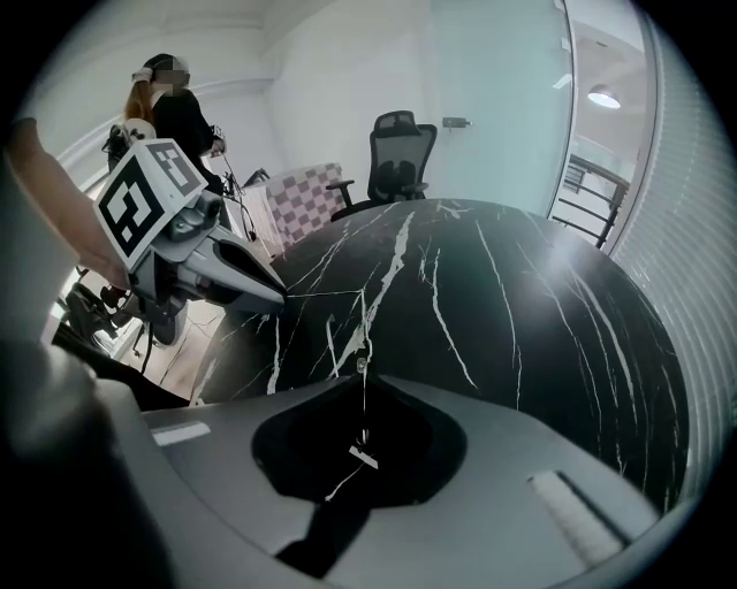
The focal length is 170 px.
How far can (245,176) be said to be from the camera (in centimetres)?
182.4

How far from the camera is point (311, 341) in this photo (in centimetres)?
17.8

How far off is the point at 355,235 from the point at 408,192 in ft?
2.289

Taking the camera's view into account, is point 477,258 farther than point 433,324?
Yes

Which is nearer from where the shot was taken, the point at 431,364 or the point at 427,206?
the point at 431,364

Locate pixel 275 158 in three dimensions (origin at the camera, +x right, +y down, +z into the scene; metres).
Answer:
(-1.357, -1.968, 2.018)

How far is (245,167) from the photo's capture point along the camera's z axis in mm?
1766

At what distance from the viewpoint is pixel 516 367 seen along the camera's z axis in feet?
0.408

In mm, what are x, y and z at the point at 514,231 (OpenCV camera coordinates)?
(300, -120, 281)

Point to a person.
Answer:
(187, 124)

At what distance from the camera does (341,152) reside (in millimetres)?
1575

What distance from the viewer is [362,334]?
0.177 meters

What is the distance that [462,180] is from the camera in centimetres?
116.6

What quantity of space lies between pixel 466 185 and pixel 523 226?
1.230 m

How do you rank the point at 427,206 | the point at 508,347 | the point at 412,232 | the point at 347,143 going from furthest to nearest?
the point at 347,143 → the point at 427,206 → the point at 412,232 → the point at 508,347

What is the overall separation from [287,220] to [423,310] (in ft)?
3.762

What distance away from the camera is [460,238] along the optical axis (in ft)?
0.916

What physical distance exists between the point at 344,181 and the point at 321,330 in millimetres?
1270
